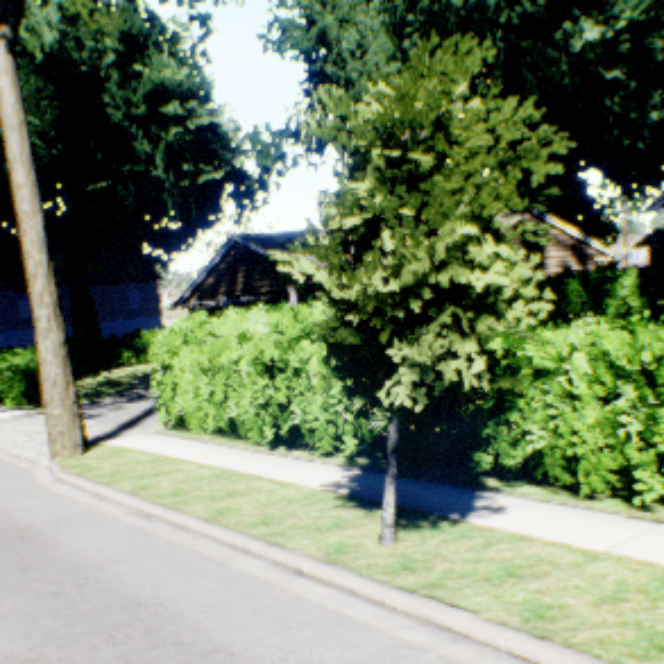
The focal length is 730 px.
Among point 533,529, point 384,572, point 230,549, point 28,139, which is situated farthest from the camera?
point 28,139

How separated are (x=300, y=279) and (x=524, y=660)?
406cm

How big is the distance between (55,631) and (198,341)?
12058 millimetres

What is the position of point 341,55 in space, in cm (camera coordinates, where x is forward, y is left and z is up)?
(3426, -34, 1218)

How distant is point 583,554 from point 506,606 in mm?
1460

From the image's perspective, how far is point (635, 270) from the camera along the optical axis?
970 inches

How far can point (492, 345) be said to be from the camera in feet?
33.9

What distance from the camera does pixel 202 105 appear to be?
1864 inches

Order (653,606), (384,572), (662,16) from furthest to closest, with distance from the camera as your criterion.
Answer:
(662,16) → (384,572) → (653,606)

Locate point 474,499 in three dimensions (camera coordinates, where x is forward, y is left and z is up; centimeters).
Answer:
(950, -189, -228)

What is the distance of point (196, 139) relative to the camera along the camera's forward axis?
48072 millimetres

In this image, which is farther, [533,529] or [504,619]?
[533,529]

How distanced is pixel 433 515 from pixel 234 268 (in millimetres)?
21531

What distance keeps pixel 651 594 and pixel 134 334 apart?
162 ft

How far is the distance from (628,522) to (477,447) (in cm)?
281

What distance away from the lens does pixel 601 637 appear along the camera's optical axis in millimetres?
5421

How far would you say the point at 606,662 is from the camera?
5.05 meters

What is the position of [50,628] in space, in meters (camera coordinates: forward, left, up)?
(6.83, 2.79, -2.96)

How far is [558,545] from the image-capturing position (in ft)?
24.6

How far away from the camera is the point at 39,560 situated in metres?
9.04

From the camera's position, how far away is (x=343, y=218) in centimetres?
714

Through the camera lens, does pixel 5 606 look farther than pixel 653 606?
Yes

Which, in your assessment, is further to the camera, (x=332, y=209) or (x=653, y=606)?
(x=332, y=209)
